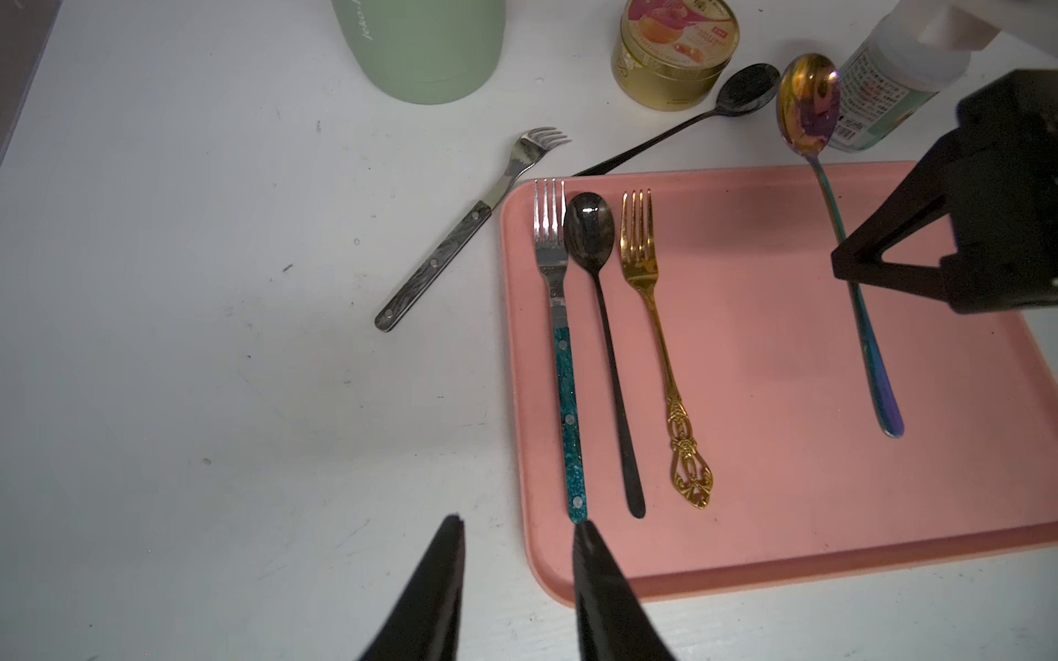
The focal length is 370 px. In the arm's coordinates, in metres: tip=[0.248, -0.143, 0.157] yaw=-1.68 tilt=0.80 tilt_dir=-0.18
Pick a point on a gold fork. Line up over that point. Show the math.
Gold fork: at (692, 483)
Going straight down, the gripper lands at: (508, 487)
Error right in the picture: about 0.117 m
Error up in the picture: about 0.002 m
Picture right, in the arm's axes = (cos(yaw), sin(yaw)) = (cos(-1.68), sin(-1.68)) = (-0.109, -0.994)
Picture up, in the arm's axes = (-sin(yaw), cos(yaw)) = (0.994, -0.109)
Move = error right * picture right + error up * picture up = 0.117 * (-0.109, -0.994) + 0.002 * (0.994, -0.109) = (-0.011, -0.117) m
New position = tip + move = (0.248, -0.143) + (-0.011, -0.117) = (0.237, -0.260) m
Length of the move = sqrt((-0.011)^2 + (-0.117)^2) = 0.118 m
Lined up before moving (within 0.02 m)? 0.118 >= 0.02, so no
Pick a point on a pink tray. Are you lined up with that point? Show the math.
Pink tray: at (832, 499)
Going straight down, the gripper lands at: (508, 487)
Error right in the picture: about 0.209 m
Error up in the picture: about -0.008 m
Picture right, in the arm's axes = (cos(yaw), sin(yaw)) = (cos(-1.68), sin(-1.68)) = (-0.109, -0.994)
Picture up, in the arm's axes = (-sin(yaw), cos(yaw)) = (0.994, -0.109)
Move = error right * picture right + error up * picture up = 0.209 * (-0.109, -0.994) + (-0.008) * (0.994, -0.109) = (-0.031, -0.207) m
New position = tip + move = (0.248, -0.143) + (-0.031, -0.207) = (0.217, -0.350) m
Length of the move = sqrt((-0.031)^2 + (-0.207)^2) = 0.209 m
Lined up (within 0.02 m)? 0.209 >= 0.02, so no
